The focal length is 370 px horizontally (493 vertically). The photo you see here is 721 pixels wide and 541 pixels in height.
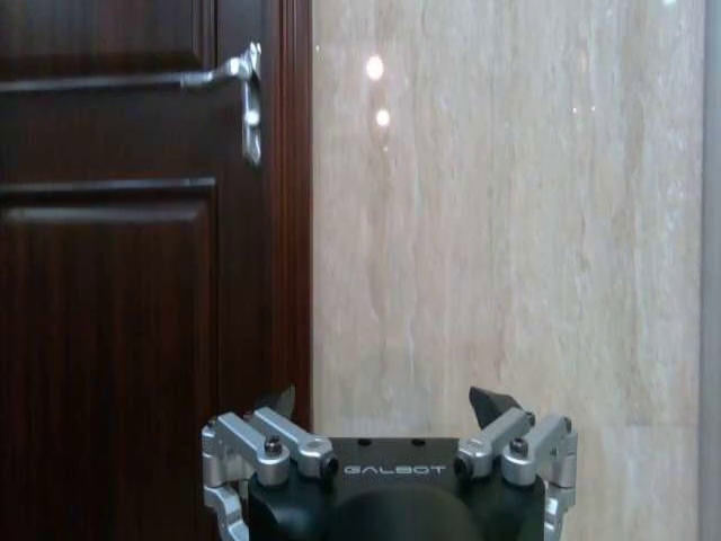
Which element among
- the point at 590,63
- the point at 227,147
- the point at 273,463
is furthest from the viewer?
the point at 227,147

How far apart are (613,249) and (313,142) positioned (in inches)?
15.93

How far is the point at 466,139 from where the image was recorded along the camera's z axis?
18.84 inches

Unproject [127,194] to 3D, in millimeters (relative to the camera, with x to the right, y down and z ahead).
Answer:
(-407, -106, 620)

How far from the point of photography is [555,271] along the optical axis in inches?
18.54

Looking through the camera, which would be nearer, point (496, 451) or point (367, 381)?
point (496, 451)

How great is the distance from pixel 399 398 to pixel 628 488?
0.30 metres

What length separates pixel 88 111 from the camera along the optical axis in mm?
623

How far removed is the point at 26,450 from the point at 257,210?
1.746ft

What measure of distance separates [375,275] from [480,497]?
0.37m

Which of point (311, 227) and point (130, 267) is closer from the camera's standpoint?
point (311, 227)

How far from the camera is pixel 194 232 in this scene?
61.4 centimetres

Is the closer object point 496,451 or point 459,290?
point 496,451

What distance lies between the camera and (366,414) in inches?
19.42

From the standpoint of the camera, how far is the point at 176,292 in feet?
2.03

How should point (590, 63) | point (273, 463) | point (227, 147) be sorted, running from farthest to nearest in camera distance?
point (227, 147), point (590, 63), point (273, 463)

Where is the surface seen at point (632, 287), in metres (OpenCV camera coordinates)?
(0.342, 0.010, 0.463)

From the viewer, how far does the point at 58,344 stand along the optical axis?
0.64 metres

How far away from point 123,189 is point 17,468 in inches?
16.68

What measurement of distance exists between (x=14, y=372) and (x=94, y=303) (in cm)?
17.8

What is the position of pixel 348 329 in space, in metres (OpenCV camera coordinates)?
(-0.022, 0.053, 0.494)

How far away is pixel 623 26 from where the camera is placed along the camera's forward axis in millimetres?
458

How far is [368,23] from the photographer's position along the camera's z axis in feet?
1.60
